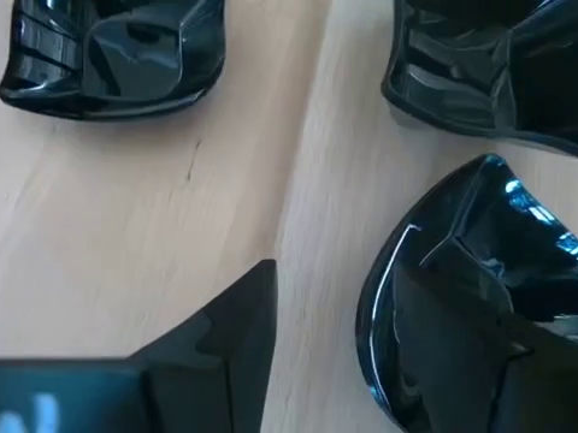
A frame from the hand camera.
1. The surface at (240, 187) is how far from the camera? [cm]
It's roughly 19.2 cm from the lens.
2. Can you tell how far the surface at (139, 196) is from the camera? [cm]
Somewhere near 18.1 cm.
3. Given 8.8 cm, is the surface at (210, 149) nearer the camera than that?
no
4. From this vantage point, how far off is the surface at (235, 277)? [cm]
Estimated at 18.4 cm.
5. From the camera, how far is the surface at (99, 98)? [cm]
Looks like 16.8 cm.
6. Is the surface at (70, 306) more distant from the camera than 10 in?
no
